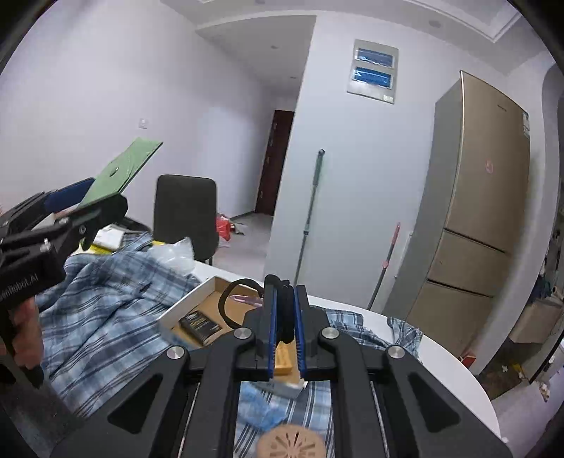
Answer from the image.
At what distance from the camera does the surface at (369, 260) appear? roughly 1387 mm
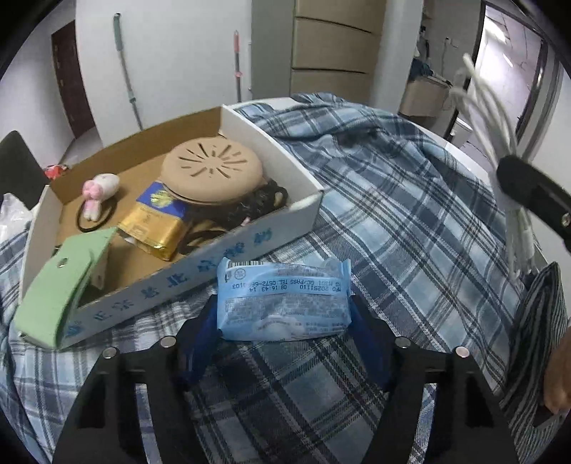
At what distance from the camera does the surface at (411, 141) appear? roughly 203 mm
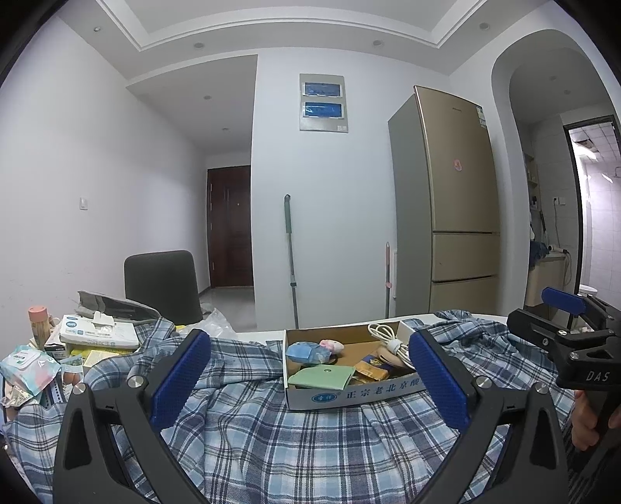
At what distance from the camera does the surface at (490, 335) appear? roughly 351 mm
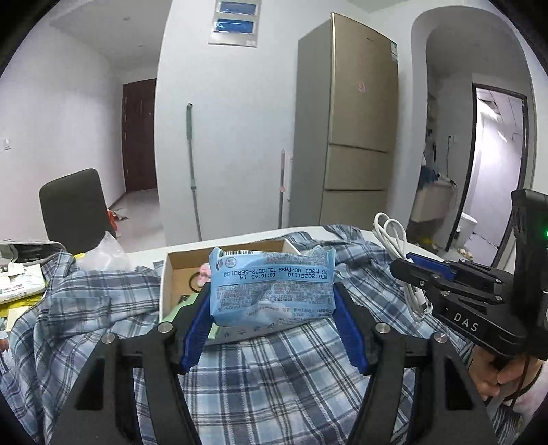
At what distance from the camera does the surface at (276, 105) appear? roughly 1266 mm
